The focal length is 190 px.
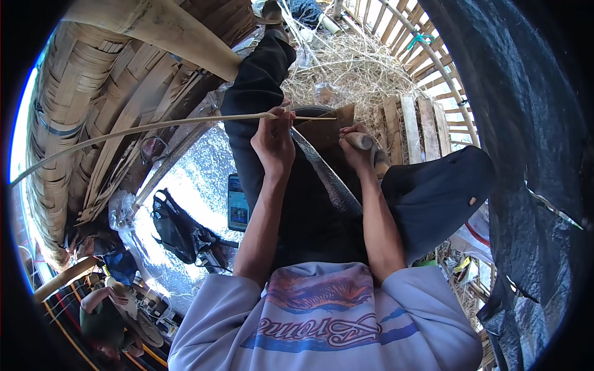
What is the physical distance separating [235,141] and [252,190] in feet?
0.347

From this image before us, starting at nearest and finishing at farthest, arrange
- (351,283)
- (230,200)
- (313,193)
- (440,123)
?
(351,283)
(313,193)
(230,200)
(440,123)

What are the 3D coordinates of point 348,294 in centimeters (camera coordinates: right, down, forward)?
(7.0, 17.7, 25.7)

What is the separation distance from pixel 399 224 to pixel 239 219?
0.442 m

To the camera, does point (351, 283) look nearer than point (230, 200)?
Yes

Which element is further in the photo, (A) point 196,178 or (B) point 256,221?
(A) point 196,178

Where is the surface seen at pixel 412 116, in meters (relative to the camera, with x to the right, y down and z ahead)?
(0.500, -0.304, 0.735)

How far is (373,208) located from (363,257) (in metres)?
0.110

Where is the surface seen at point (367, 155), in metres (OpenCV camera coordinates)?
(0.142, -0.061, 0.409)

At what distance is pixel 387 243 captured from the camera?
0.341 metres

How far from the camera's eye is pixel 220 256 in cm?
57.7

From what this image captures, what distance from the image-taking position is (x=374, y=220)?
14.84 inches

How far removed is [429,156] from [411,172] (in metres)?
0.427

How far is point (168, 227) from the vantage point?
1.820 ft

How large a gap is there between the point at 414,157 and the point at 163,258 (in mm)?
1214

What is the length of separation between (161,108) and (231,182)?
0.321m

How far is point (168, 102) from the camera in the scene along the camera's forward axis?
40.8cm

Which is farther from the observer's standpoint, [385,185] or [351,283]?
[385,185]

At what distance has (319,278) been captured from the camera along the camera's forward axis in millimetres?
303

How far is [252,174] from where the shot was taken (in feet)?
1.216

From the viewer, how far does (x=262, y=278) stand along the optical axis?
337mm

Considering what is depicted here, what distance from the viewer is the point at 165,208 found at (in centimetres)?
54.9

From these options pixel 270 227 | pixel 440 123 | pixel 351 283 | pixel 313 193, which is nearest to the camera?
pixel 351 283
